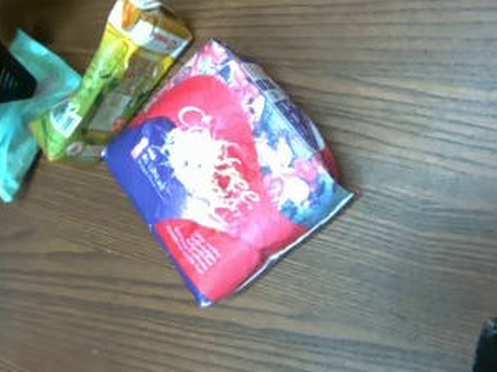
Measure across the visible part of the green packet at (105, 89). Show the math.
Actual size ≈ 13.8 cm
Edge pixels: (56, 159), (164, 6)
Size in pixels = √((164 − 56)² + (159 − 6)²) = 187 px
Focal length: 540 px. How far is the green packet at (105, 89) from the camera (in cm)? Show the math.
Distance = focal length × actual size / size in pixels = 540 × 13.8 / 187 = 39.9 cm
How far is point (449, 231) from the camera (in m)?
0.331
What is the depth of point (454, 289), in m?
0.328
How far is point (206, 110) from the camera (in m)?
0.340
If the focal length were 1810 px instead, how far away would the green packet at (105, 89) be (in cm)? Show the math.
Distance = focal length × actual size / size in pixels = 1810 × 13.8 / 187 = 133.6 cm
